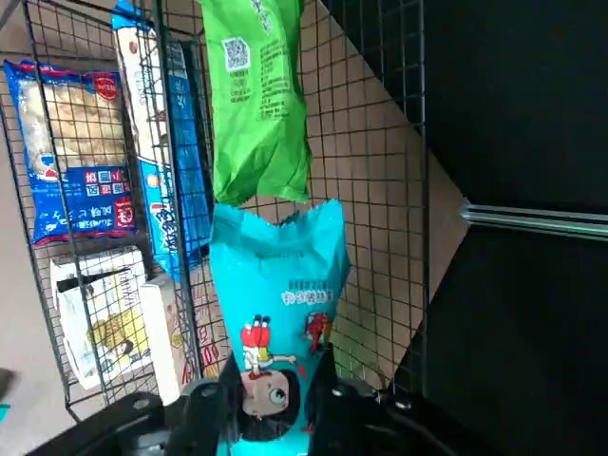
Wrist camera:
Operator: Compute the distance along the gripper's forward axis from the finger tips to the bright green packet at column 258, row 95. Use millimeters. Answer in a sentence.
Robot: Projected onto the approach axis, the distance from the fingertips to the bright green packet at column 258, row 95 comes to 35 millimeters.
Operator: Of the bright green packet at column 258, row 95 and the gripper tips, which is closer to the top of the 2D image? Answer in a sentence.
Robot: The bright green packet at column 258, row 95 is closer to the top edge than the gripper tips.
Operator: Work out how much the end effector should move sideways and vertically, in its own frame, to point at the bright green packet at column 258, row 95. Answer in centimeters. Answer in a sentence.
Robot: The in-plane displacement from the gripper axis to the bright green packet at column 258, row 95 amounts to 1.4 centimeters left and 11.6 centimeters up.
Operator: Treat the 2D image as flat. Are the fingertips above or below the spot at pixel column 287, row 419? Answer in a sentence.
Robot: The fingertips appear above the spot at pixel column 287, row 419 in the 2D image.
